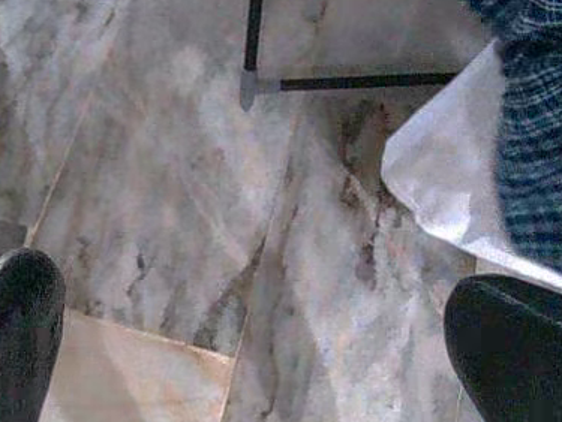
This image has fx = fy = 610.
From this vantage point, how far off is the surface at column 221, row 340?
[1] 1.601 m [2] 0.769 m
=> 2
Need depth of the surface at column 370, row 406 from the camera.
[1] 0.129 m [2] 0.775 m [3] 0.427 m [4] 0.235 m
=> 2
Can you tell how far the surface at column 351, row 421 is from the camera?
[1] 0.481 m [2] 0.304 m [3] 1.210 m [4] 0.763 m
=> 4
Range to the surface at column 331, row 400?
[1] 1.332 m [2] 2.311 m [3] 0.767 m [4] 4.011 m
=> 3
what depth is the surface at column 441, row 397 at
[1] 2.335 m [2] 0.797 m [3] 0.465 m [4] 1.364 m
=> 2
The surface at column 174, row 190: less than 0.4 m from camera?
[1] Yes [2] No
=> 2
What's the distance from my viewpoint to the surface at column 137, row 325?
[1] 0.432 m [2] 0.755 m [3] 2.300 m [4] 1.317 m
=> 2
